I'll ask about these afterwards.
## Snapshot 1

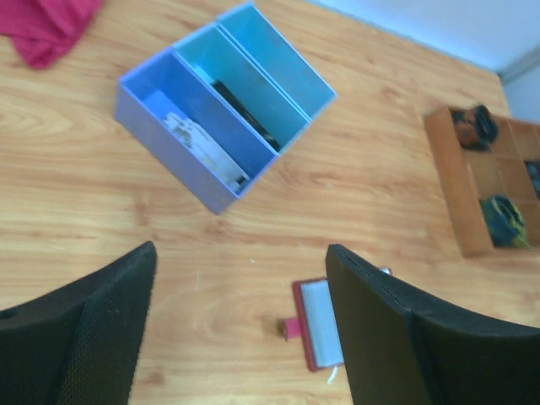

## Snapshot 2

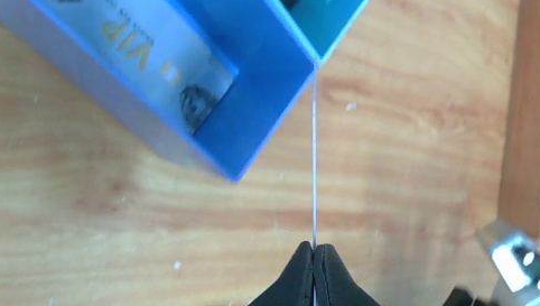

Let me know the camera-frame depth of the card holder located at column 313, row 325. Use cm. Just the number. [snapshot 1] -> 42.7
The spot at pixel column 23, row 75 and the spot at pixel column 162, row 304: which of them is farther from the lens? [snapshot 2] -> spot at pixel column 162, row 304
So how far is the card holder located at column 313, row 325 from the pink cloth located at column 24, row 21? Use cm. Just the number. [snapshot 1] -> 47.0
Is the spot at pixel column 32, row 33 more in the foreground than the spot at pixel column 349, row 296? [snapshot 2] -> No.
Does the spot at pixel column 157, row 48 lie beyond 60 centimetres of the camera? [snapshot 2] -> No.
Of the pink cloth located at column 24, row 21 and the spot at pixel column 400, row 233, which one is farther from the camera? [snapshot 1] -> spot at pixel column 400, row 233
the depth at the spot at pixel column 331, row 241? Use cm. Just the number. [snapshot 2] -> 35.5
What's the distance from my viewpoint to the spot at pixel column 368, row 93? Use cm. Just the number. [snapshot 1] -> 63.9
